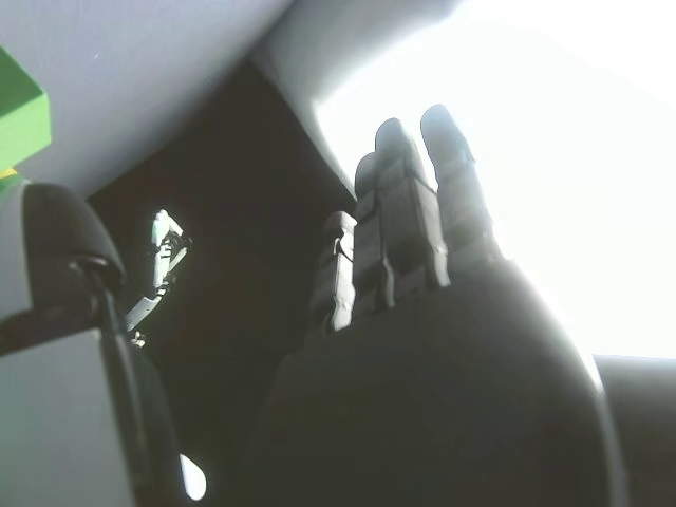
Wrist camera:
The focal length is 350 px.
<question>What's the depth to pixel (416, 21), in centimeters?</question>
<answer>~42.4 cm</answer>
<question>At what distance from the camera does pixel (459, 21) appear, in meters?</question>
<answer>~0.406 m</answer>
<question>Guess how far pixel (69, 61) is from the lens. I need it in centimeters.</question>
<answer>~23.8 cm</answer>
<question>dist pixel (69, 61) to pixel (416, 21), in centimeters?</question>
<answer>~36.6 cm</answer>
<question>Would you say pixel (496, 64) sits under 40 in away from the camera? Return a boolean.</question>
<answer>True</answer>
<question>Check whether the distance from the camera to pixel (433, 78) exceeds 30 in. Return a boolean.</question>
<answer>False</answer>
